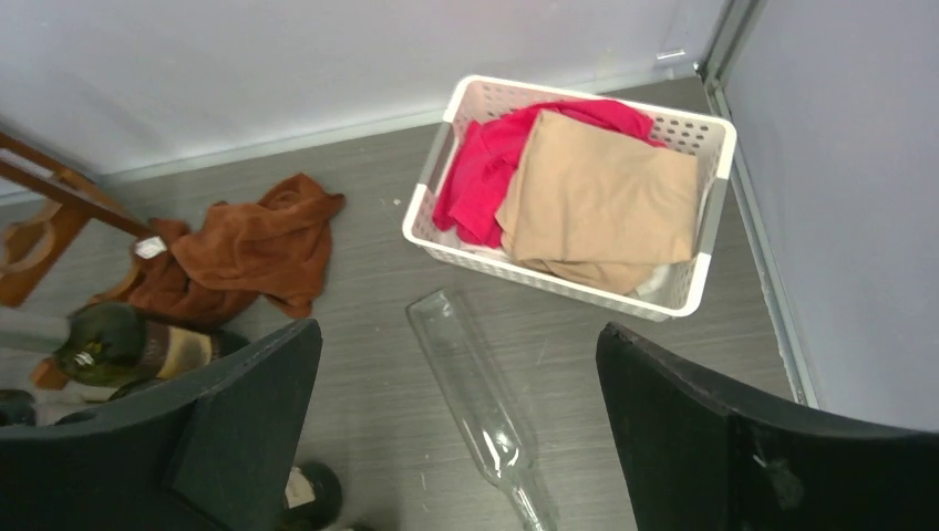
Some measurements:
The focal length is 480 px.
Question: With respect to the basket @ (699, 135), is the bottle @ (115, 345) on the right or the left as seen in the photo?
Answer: Left.

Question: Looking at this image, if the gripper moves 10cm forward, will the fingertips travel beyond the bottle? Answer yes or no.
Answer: No.

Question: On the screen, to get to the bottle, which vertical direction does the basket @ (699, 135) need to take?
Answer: Down.

